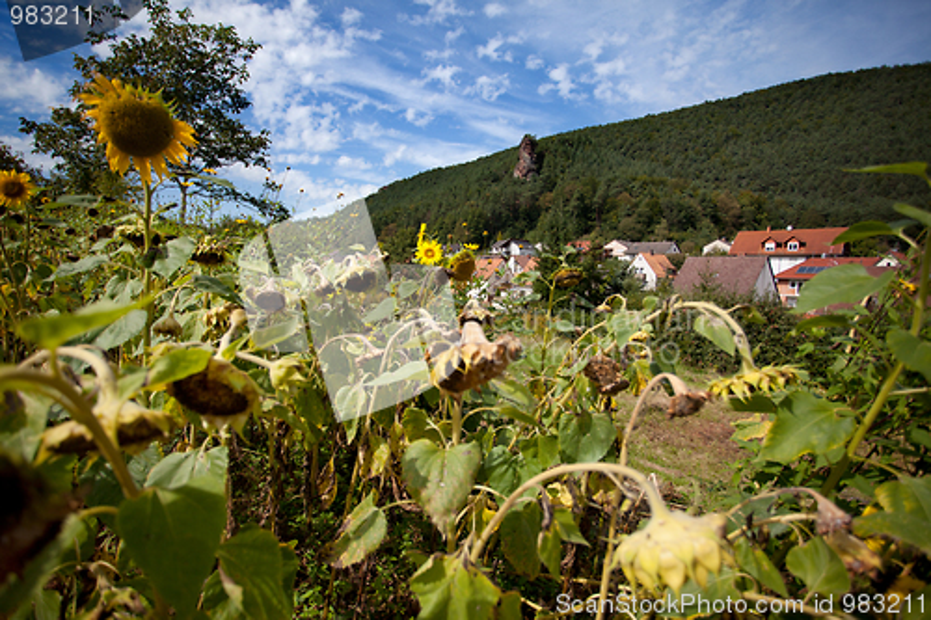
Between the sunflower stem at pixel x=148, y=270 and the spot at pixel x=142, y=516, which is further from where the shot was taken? the sunflower stem at pixel x=148, y=270
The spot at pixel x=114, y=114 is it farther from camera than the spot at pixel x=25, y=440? yes
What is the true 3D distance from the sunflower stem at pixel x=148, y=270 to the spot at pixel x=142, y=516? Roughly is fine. approx. 70cm
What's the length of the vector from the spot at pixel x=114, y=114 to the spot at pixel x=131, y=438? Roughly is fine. approx. 119cm
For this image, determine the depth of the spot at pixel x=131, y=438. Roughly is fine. approx. 88cm
